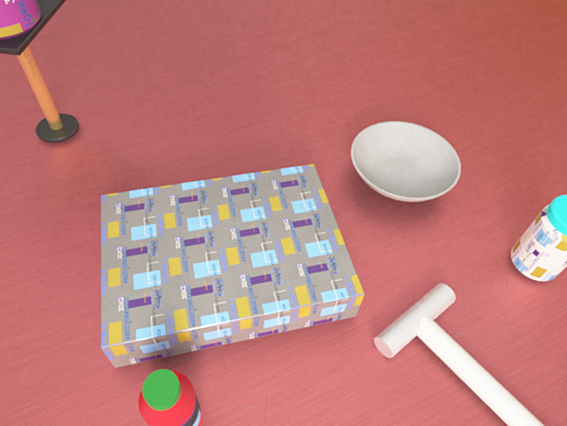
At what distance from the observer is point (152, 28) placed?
895 mm

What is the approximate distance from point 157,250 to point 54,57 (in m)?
0.52

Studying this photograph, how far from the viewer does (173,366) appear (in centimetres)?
48.9

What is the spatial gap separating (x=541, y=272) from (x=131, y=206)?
1.660 feet

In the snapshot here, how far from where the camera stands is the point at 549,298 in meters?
0.56

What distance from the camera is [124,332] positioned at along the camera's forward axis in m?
0.45

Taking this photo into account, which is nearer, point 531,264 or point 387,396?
point 387,396

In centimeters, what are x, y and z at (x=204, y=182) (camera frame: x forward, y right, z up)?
(57.7, -10.1, 3.8)

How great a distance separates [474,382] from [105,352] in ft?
1.24

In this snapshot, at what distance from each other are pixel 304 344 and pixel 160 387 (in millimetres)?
183

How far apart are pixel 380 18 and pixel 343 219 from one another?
54.9cm

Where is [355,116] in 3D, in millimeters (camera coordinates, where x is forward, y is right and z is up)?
(757, 120, 160)

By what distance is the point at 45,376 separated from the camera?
0.48 meters

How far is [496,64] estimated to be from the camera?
0.87 meters

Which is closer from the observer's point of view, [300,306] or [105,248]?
[300,306]

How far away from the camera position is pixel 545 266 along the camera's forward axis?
54.6 centimetres

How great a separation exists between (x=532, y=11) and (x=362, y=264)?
80.6 cm

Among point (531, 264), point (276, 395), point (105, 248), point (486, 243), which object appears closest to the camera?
point (276, 395)

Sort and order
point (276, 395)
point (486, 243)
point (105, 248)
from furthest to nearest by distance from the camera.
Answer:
point (486, 243) > point (105, 248) > point (276, 395)

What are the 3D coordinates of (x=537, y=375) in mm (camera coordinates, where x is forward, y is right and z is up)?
(500, 280, -179)

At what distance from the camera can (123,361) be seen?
0.48m

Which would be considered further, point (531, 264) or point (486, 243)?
point (486, 243)

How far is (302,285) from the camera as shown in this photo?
493 millimetres
